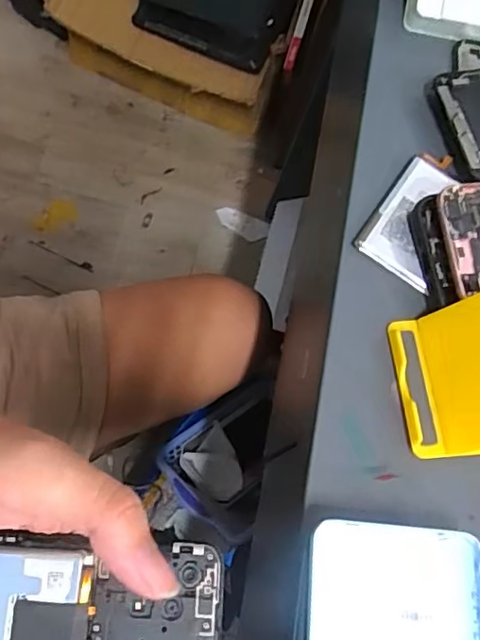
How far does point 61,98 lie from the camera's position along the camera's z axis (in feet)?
3.836

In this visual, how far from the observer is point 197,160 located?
3.848ft

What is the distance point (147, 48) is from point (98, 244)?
1.190 ft

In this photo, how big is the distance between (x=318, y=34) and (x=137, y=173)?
1.391 ft

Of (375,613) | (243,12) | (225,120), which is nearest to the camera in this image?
(375,613)

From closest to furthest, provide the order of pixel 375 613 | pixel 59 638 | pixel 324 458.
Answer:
pixel 59 638 < pixel 375 613 < pixel 324 458

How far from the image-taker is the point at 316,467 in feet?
0.872

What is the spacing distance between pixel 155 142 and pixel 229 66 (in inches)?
8.81

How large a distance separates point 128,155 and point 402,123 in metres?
0.909

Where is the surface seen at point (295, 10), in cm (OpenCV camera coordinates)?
(9.1, -51.6, 98.4)

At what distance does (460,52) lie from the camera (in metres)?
0.364

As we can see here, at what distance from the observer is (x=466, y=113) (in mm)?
329

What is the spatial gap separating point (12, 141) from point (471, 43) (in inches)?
38.64

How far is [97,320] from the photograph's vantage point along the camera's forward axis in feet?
1.615

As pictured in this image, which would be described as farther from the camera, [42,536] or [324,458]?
[324,458]

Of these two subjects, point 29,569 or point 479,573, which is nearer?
point 29,569

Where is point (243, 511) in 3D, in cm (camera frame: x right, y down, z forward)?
(0.3, 24.5, 70.0)

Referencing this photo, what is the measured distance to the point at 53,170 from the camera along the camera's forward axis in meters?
1.105

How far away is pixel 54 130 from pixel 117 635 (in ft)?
3.697

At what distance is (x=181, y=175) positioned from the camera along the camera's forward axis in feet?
3.803

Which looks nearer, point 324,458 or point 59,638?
point 59,638

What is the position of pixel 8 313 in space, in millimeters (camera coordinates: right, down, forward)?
(-206, -4, 493)

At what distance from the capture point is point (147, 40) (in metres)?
1.041
